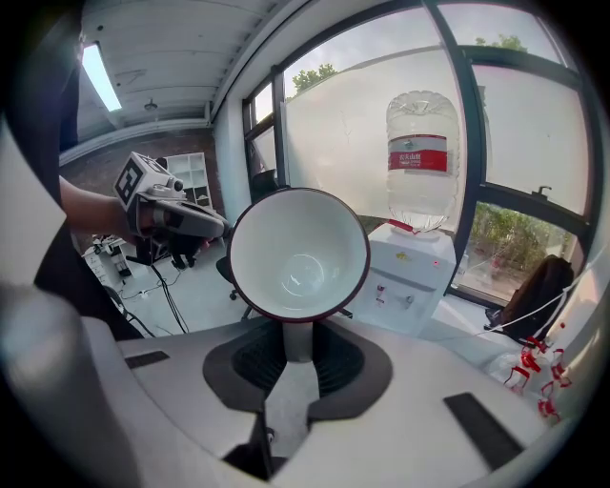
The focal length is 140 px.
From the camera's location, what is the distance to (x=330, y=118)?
3.329 feet

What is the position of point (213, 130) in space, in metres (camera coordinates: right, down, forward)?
(-1.918, -2.380, 2.286)

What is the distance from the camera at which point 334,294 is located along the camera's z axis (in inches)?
3.45

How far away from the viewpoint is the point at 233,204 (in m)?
2.39

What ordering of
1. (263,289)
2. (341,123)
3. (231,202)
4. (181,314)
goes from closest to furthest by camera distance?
1. (263,289)
2. (341,123)
3. (181,314)
4. (231,202)

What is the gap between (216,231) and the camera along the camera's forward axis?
181 mm

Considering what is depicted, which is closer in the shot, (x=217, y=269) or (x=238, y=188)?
(x=217, y=269)

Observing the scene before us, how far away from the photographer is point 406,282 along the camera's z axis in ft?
1.37

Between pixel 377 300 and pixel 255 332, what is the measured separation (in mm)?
608

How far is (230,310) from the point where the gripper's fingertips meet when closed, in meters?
1.49

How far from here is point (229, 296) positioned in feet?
4.63

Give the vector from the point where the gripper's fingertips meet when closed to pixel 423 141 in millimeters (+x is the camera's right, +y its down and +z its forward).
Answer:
(331, -328, 170)

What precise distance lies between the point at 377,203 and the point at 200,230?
1120 mm

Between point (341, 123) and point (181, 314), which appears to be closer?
point (341, 123)

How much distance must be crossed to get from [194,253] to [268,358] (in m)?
0.22

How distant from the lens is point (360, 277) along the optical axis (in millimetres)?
83

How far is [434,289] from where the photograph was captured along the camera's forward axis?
34.8 cm

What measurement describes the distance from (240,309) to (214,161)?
9.707 feet

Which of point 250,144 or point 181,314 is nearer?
point 181,314

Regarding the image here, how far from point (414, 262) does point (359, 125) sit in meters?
1.07

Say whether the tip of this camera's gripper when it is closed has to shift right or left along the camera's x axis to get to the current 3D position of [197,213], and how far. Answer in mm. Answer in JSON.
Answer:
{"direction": "left", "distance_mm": 135}

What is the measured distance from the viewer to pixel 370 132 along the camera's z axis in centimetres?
84.2

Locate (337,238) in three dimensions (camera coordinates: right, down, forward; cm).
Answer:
(2.3, -0.2, 9.8)

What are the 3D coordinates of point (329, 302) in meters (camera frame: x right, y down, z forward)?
(0.015, 0.037, 0.084)

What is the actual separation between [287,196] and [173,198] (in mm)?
210

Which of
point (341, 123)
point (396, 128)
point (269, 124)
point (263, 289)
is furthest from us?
point (269, 124)

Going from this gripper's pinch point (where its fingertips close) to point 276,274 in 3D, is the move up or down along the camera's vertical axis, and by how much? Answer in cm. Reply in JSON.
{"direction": "up", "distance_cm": 3.1}
